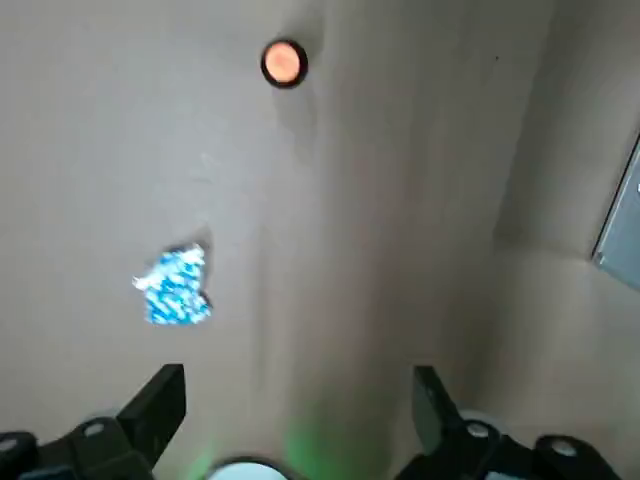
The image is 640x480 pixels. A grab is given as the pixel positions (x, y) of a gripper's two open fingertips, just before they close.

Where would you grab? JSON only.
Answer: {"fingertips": [[264, 93], [307, 37]]}

